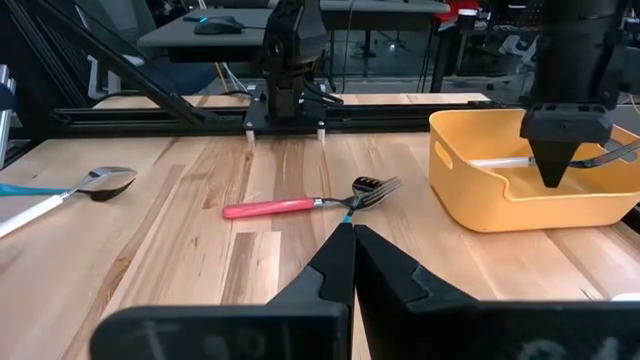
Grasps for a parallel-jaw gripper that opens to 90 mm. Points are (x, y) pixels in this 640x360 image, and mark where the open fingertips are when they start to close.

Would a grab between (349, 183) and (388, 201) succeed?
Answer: Yes

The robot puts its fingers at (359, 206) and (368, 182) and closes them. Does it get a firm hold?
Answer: No

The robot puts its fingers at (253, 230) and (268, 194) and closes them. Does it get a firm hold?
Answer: Yes

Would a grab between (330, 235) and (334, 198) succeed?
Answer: No

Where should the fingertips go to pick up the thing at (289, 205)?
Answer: [[286, 198], [288, 219]]

